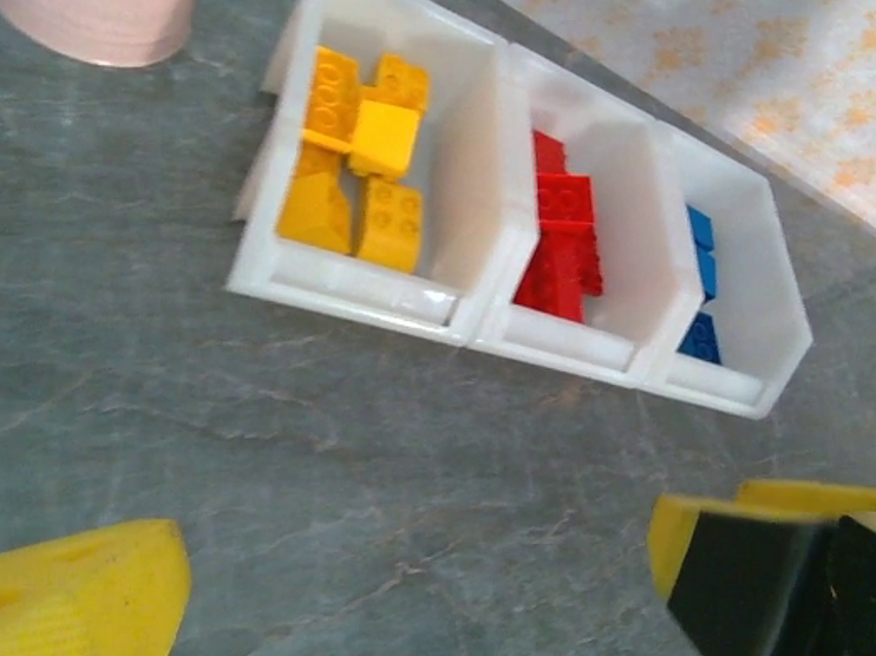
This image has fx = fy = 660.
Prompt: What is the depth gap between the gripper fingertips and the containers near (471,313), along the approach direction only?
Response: Around 227 millimeters forward.

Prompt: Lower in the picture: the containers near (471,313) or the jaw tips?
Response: The jaw tips are lower in the picture.

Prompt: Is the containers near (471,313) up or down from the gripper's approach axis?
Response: Go down.

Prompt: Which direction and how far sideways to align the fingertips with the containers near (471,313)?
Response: 17 millimeters to the left, roughly.

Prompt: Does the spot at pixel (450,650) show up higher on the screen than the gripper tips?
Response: No.

